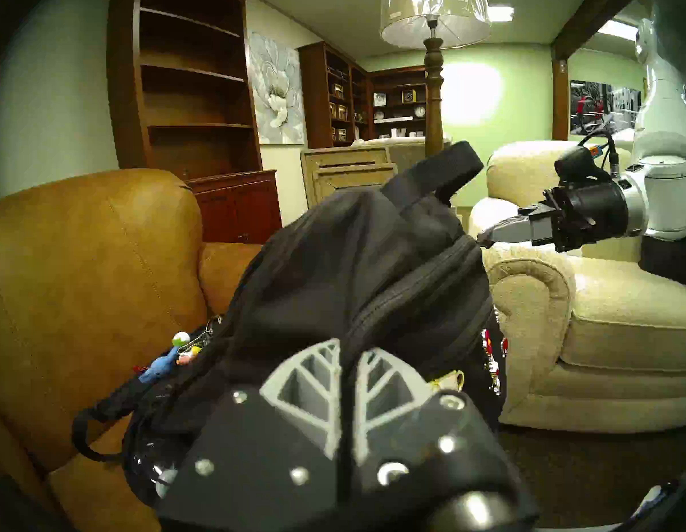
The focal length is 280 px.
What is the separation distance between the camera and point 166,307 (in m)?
0.569

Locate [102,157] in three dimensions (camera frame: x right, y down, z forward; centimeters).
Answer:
(-129.4, -58.7, 127.6)

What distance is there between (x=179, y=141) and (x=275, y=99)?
1.187 metres

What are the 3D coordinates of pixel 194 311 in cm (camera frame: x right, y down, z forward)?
(-35.1, 10.8, 63.2)

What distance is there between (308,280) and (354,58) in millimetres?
5126

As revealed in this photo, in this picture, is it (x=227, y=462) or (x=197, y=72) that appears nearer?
(x=227, y=462)

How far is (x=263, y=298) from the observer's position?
134 millimetres

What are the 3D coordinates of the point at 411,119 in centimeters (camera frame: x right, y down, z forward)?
(108.0, -232.4, 422.6)

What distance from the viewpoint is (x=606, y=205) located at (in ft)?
0.837

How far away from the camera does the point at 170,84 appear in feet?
4.989

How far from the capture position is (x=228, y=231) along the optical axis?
1.671 m

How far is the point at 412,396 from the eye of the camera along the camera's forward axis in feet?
0.257

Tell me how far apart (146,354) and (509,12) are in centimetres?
402.1

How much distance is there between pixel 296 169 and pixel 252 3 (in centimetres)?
162.5

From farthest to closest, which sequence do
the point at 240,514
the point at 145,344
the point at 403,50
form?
the point at 403,50 → the point at 145,344 → the point at 240,514

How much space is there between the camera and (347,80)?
3.419 m

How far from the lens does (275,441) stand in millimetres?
62

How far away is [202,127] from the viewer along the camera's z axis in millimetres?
1626

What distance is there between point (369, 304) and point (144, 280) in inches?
23.77

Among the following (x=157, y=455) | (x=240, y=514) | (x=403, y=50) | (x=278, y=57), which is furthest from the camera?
(x=403, y=50)

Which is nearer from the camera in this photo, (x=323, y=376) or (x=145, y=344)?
(x=323, y=376)

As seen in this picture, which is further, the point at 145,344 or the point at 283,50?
the point at 283,50

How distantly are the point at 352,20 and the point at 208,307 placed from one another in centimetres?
370.4
